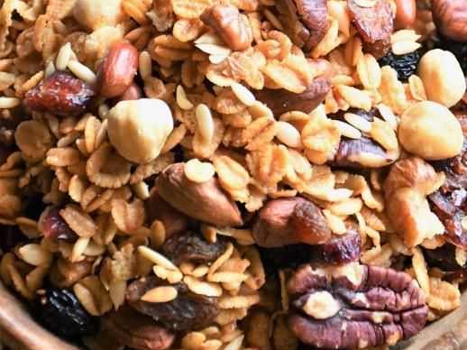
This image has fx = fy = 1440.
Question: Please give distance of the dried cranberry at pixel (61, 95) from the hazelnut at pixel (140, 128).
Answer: Somewhere around 21mm.

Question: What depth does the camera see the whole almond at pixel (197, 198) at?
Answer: About 306mm from the camera.

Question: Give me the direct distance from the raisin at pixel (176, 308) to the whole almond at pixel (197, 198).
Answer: Just about 26mm.

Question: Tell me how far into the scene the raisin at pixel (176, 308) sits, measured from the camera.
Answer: Roughly 311mm from the viewpoint.

